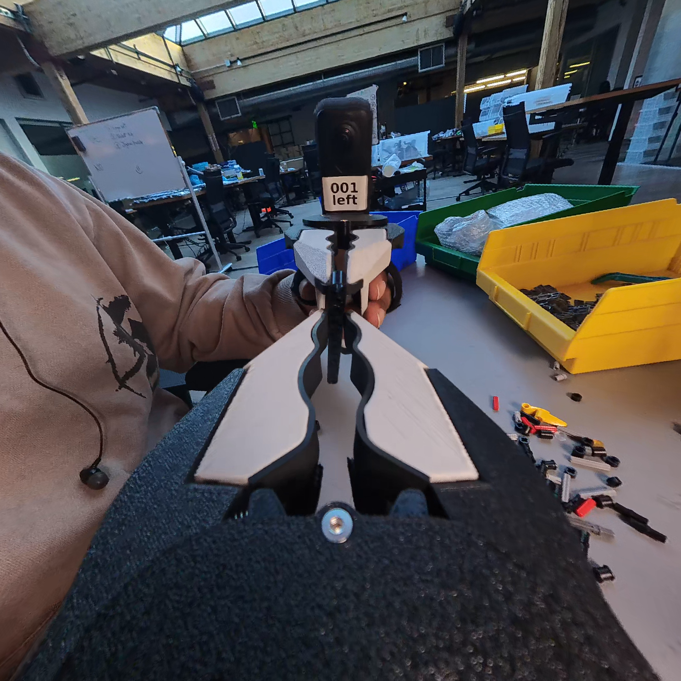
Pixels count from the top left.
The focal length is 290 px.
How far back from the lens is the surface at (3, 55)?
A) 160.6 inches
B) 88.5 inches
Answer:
A
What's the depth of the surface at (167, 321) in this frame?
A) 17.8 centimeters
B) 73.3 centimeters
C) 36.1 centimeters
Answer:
C
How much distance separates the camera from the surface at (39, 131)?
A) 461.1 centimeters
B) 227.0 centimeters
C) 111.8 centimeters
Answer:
A
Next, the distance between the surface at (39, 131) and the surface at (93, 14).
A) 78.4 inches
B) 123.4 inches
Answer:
A
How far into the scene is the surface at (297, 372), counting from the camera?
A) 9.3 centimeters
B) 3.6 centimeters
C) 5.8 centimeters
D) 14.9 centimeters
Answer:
A
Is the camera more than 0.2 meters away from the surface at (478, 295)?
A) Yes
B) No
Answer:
A
